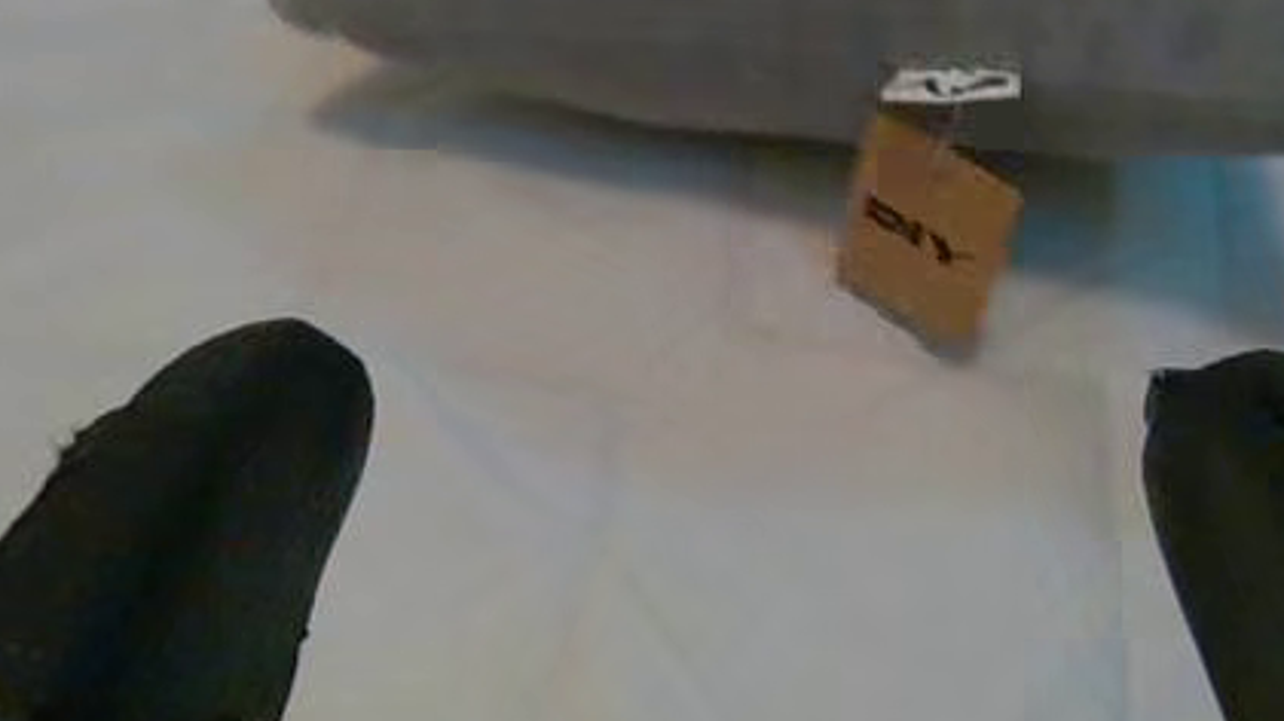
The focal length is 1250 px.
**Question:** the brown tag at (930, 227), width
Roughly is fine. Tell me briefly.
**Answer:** Best guess: 4 centimeters.

